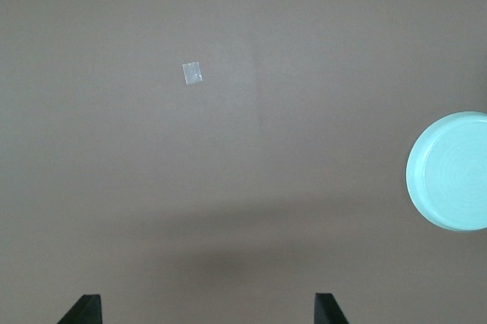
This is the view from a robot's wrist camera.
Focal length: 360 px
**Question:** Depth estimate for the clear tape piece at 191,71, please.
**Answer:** 20.9 inches

